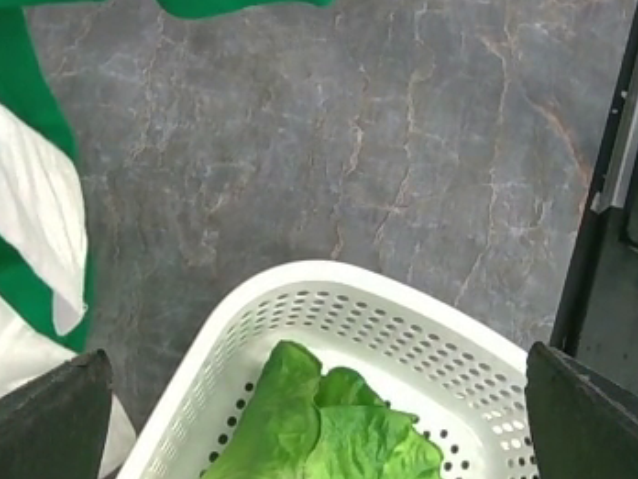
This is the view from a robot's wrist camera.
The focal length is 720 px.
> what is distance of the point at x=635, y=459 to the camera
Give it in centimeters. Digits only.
9
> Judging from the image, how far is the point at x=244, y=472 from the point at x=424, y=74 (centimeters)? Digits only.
33
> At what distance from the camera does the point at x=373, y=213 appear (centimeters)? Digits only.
51
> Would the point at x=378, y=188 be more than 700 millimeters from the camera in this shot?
Nope.
